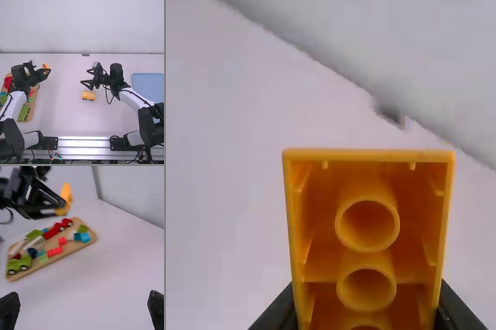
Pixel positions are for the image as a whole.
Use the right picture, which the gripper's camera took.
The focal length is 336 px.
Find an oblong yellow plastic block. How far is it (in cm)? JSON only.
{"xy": [369, 261], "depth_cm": 7.2}
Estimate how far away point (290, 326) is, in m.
0.069
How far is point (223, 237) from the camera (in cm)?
27.9
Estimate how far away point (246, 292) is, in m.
0.278
